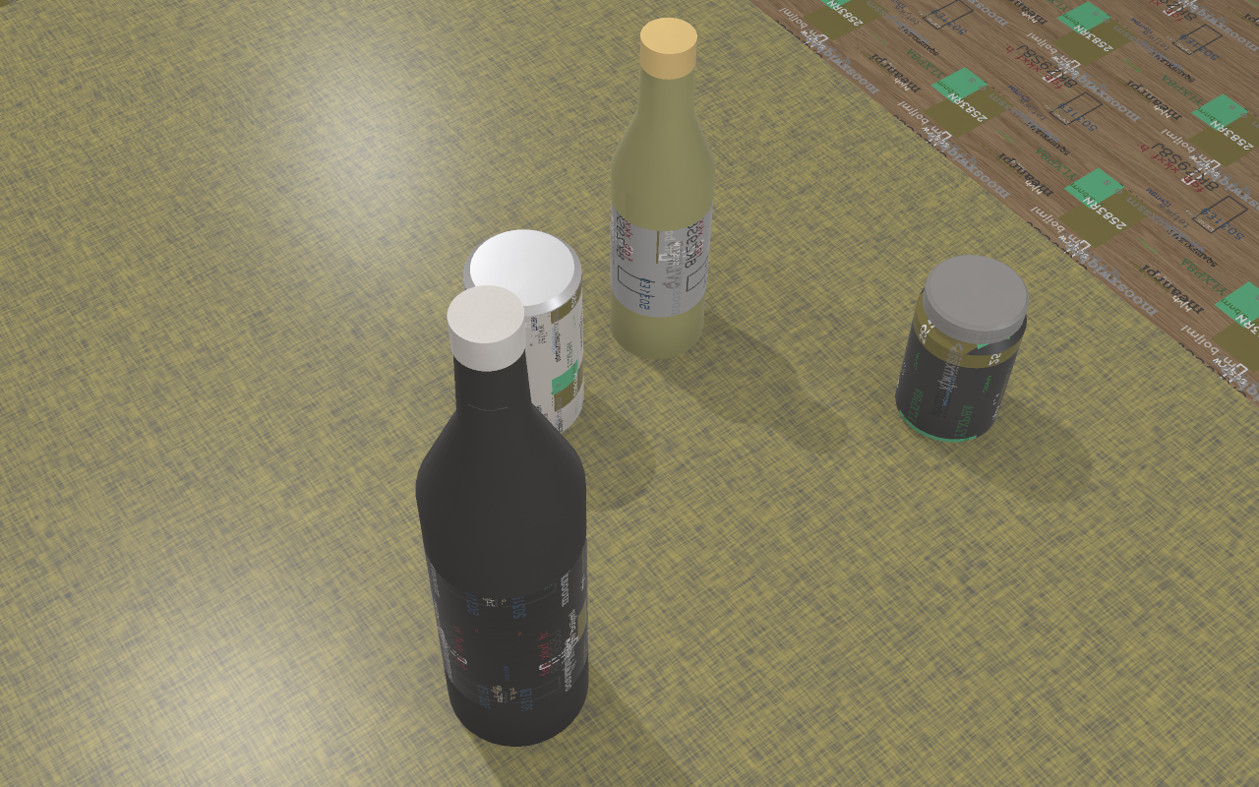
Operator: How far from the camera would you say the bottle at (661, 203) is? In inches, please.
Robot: About 34.4 inches.
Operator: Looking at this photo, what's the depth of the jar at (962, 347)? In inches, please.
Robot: About 34.4 inches.
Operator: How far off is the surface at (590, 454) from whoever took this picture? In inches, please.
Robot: About 36.8 inches.
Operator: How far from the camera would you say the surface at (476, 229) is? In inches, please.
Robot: About 41.3 inches.
